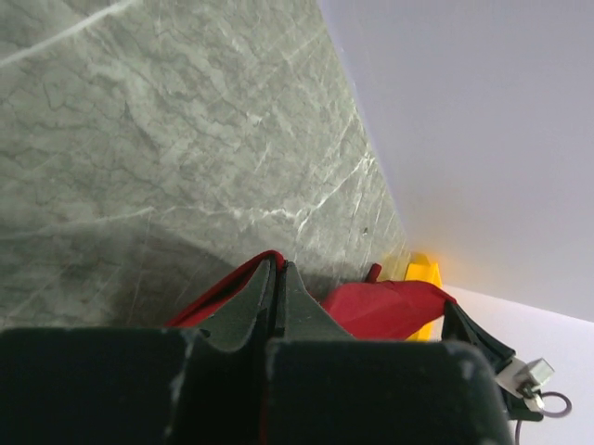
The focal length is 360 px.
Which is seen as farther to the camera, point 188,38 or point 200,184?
point 200,184

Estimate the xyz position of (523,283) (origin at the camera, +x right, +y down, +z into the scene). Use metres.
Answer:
(0.499, 0.128, 0.786)

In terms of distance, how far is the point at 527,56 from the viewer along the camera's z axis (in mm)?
275

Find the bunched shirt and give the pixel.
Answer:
(385, 306)

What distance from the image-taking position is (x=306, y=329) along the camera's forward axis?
0.080 meters

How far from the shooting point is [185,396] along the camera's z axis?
0.038m

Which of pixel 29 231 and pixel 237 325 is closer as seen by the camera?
pixel 237 325

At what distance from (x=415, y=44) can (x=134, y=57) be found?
0.234 m

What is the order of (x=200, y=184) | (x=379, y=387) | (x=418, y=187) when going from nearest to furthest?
(x=379, y=387) → (x=200, y=184) → (x=418, y=187)

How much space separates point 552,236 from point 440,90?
0.350m

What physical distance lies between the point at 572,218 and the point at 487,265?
315mm

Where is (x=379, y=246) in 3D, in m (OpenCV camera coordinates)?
(0.136, 0.035, 0.593)

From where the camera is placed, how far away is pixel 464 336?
0.610m

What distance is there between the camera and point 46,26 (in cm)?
13.3

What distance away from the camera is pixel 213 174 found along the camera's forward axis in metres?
0.226

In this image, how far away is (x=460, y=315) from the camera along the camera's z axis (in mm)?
616

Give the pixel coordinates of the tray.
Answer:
(422,270)

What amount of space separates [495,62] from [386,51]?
0.292 ft

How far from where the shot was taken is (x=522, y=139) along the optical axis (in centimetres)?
36.3
